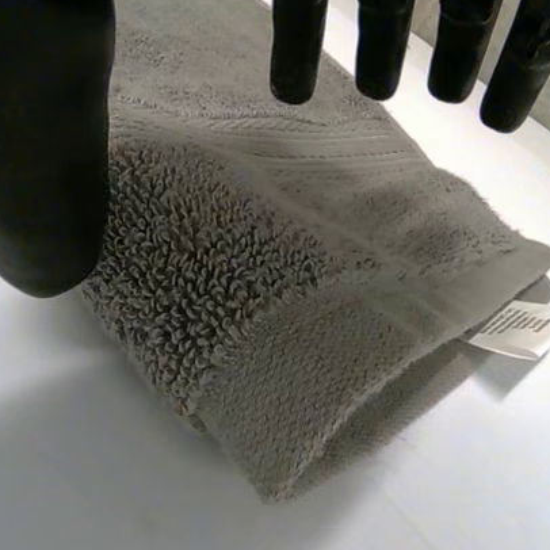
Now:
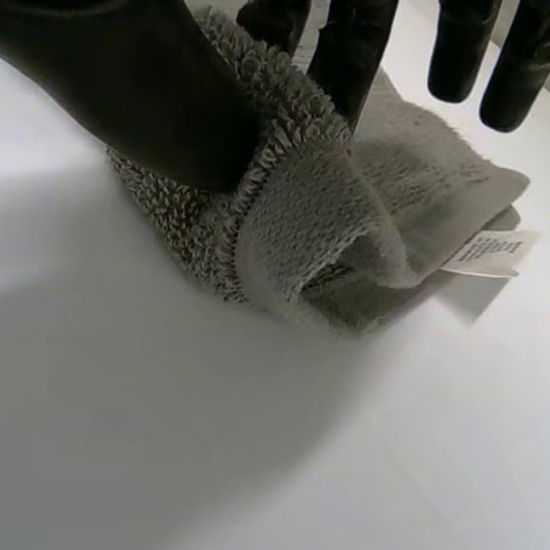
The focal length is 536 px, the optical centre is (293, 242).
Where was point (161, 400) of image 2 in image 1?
[214, 525]
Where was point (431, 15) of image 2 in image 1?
hidden
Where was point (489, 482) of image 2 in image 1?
out of view
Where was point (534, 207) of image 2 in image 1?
out of view
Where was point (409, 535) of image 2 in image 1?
out of view
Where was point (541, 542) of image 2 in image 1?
out of view
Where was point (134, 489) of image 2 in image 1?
out of view
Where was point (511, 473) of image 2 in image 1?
out of view
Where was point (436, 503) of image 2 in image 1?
out of view
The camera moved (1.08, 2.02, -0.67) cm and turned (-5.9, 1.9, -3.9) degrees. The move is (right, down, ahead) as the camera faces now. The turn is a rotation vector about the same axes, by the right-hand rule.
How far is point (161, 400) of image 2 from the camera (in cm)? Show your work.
In image 1: (214, 525)
Lens distortion: small
Corrected for the turn = (214, 525) rotated by (5.9, -1.9, 3.9) degrees = (183, 453)
Disparity in y = 453 − 400 = 53 px
Pixels from centre = 453 − 242 = 211 px
Depth = (focal length × move down − pixels from centre × move ahead) ÷ disparity = (536 × 2.02 − 211 × (-0.67)) ÷ 53 = (1082.72 − (-141.37)) ÷ 53 = 1224.09 ÷ 53 = 23.1 cm
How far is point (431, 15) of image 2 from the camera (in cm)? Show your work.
In image 1: hidden, so can't triangulate
Depth by eye ≈ 55.7 cm
